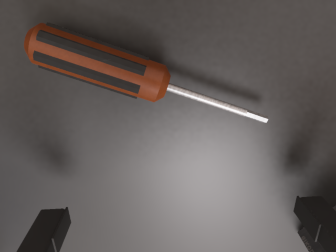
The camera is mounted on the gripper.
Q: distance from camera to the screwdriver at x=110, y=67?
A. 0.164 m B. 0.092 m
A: B
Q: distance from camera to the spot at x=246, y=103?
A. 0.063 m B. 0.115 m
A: B
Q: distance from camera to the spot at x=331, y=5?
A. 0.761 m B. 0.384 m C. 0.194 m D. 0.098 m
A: D
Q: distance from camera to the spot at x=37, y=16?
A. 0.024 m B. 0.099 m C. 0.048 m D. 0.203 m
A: B
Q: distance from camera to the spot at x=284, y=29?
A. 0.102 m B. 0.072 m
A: A
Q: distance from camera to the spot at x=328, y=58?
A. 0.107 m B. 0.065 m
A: A
